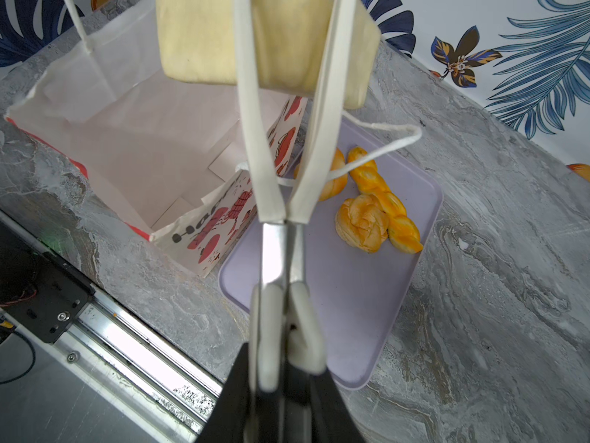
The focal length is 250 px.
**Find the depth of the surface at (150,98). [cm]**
~23.0 cm.

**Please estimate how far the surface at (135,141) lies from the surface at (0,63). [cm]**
~46.0 cm.

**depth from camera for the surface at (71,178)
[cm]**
~37.4 cm.

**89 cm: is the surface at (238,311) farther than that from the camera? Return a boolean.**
False

